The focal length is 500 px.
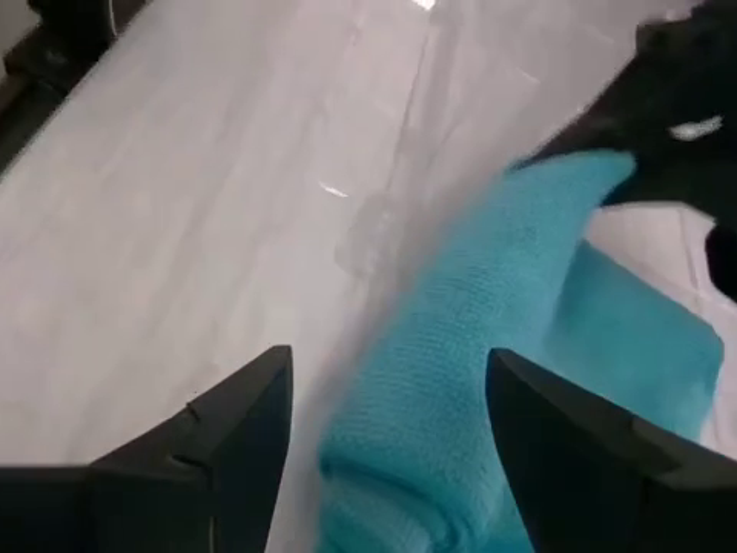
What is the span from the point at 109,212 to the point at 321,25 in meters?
0.139

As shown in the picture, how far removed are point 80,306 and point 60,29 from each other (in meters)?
0.106

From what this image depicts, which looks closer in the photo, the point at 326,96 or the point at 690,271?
the point at 326,96

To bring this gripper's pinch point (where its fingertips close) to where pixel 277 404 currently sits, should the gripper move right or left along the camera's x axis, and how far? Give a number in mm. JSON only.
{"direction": "left", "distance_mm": 21}

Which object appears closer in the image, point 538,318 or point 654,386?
point 538,318

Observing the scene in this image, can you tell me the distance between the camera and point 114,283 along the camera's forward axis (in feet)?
0.467

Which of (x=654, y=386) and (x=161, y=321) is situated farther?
(x=654, y=386)

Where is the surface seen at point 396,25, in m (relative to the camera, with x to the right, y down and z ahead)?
(0.014, -0.129, 0.258)

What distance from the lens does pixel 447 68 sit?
26.0 centimetres

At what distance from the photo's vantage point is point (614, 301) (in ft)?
0.722

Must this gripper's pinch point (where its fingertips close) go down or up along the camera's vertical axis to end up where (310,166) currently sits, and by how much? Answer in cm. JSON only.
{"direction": "up", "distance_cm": 6.1}

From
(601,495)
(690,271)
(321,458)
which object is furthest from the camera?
(690,271)

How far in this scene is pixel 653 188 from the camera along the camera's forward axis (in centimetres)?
19.4

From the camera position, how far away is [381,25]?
0.826 ft

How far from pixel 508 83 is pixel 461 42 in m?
0.035

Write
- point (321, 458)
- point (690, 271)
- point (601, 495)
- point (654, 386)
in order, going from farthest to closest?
point (690, 271)
point (654, 386)
point (321, 458)
point (601, 495)

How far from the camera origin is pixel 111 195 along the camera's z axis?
0.153 m

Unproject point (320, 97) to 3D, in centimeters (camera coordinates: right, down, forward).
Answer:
(-2.1, -7.6, 21.1)

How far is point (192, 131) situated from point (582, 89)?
24.4 cm

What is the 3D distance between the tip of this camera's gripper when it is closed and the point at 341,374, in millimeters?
56

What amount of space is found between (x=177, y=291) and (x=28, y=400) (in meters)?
0.048

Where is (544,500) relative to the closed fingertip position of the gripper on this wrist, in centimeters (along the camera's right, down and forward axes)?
(2.4, 1.7, -2.7)

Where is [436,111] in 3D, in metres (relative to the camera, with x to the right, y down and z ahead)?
(0.032, -0.079, 0.241)

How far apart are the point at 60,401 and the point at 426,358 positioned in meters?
0.097

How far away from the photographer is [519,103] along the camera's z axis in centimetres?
27.5

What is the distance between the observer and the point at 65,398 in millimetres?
125

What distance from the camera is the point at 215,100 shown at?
186mm
